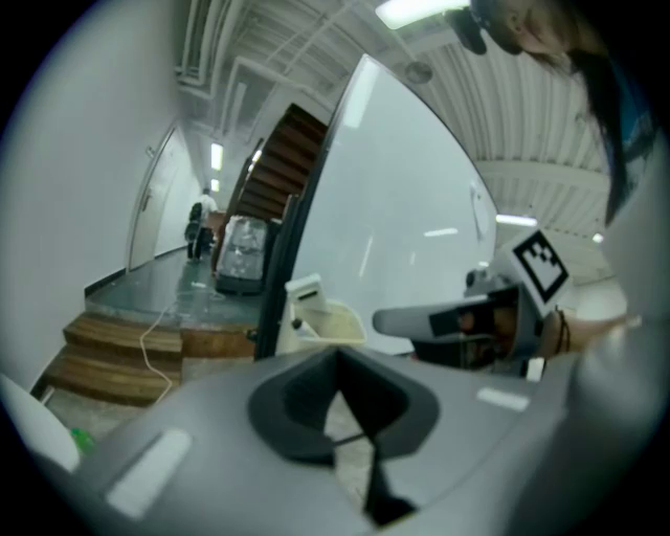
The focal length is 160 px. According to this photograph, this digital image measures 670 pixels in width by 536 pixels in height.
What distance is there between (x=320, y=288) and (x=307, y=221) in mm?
122

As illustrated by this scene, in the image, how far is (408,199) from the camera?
14.56 inches

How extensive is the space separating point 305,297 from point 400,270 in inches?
10.38

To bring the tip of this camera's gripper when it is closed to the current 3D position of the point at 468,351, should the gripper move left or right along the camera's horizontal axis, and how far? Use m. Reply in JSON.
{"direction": "right", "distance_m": 0.117}

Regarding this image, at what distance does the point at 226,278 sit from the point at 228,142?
2390 mm

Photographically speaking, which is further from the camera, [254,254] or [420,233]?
[254,254]

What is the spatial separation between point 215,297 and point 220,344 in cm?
77.8

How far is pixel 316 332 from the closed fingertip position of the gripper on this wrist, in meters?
0.154

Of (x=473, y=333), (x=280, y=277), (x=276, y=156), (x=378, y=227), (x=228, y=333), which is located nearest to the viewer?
(x=473, y=333)

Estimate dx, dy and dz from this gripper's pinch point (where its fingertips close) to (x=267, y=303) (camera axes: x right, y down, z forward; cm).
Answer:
(-12.4, 0.6, 14.3)

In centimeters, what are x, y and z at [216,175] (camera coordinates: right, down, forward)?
(-306.2, -239.7, 313.5)

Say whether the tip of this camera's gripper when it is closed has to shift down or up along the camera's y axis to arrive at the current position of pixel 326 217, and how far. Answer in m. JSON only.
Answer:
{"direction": "up", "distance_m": 0.149}

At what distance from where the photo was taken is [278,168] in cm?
211.0

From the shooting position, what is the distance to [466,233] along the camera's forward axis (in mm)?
541

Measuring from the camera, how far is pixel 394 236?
0.361m

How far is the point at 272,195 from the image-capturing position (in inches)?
97.31

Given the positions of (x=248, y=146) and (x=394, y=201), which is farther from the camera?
(x=248, y=146)

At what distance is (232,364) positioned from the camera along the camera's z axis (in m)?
1.111

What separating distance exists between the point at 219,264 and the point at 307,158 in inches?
79.17

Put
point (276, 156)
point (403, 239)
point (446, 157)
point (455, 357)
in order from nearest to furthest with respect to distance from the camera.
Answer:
point (455, 357)
point (403, 239)
point (446, 157)
point (276, 156)

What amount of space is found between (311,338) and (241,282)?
2.208 m

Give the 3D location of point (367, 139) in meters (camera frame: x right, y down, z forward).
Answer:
(0.075, -0.296, 0.299)

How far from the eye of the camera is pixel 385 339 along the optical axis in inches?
15.69

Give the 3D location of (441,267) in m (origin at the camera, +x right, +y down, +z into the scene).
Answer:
(0.355, -0.003, 0.472)

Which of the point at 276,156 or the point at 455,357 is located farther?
the point at 276,156

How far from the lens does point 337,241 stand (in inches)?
11.89

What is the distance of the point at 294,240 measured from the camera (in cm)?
26.4
